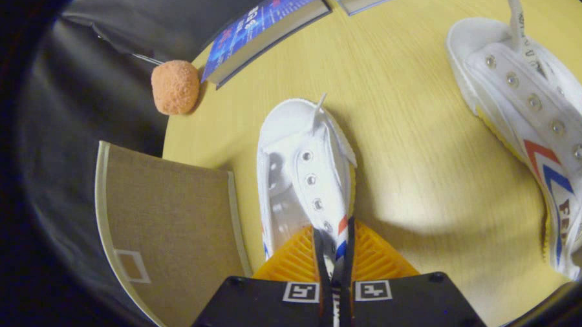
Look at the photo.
Prompt: How far from the camera would you say the white canvas shoe @ (303, 168) is?
Response: 15.5 cm

Prompt: Tell me the distance from the viewpoint to the tan fabric storage box @ (169, 227).
Response: 18.9 cm

Prompt: Estimate, in the real 3D scene, the distance from the wooden table @ (408, 117) to the white canvas shoe @ (303, 168).
Response: 9.8 cm

Prompt: I need to know: is the orange fuzzy ball @ (175, 87) nearer the camera than the wooden table @ (408, 117) is? (yes/no)
Response: No

